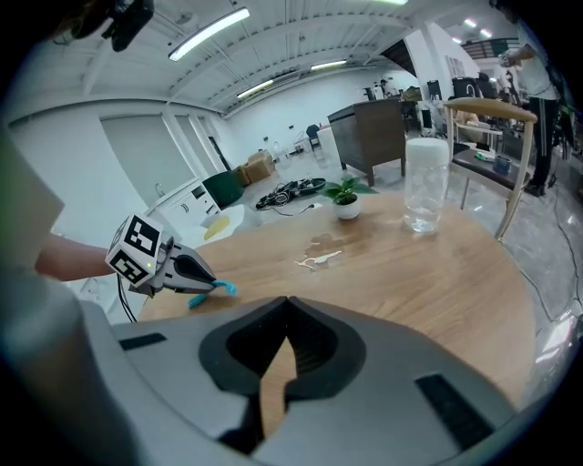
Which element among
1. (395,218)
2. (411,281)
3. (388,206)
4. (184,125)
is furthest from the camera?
(184,125)

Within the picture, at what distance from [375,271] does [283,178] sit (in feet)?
8.818

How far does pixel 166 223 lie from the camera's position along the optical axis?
1.247m

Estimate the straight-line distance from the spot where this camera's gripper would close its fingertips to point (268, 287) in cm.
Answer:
14.5

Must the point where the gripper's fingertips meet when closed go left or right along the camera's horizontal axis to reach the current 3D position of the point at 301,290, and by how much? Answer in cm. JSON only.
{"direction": "right", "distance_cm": 2.6}

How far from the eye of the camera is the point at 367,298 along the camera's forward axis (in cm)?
15.9

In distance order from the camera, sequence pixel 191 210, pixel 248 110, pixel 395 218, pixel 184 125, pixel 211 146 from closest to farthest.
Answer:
1. pixel 395 218
2. pixel 191 210
3. pixel 184 125
4. pixel 211 146
5. pixel 248 110

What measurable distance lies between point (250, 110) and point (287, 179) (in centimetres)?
410.6

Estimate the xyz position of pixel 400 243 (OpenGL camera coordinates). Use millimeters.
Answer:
(187, -25, -196)

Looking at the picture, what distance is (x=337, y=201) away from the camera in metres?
0.280

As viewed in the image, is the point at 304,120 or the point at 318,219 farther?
the point at 304,120

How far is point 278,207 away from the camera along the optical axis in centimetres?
160.3

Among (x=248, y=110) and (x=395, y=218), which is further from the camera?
(x=248, y=110)

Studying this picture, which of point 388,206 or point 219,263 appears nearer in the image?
point 388,206

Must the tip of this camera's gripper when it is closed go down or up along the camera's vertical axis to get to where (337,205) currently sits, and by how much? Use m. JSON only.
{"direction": "up", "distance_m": 0.103}

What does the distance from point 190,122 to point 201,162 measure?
1317 mm

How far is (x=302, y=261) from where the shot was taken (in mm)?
254

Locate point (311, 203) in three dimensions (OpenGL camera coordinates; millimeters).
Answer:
(215, 262, -1384)

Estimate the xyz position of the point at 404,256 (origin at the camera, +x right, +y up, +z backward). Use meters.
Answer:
(0.180, -0.043, -0.176)

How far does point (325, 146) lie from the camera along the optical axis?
3.019 meters

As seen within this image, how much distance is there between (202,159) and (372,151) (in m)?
3.696

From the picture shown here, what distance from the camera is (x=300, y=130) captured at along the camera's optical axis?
4517 millimetres

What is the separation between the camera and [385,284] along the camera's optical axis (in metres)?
0.161

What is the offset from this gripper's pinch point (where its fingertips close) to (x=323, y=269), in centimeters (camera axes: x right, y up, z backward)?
(6.4, -1.6, -11.6)

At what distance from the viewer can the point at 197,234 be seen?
138.7 centimetres

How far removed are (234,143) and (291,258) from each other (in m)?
5.929

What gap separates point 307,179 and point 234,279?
1513 millimetres
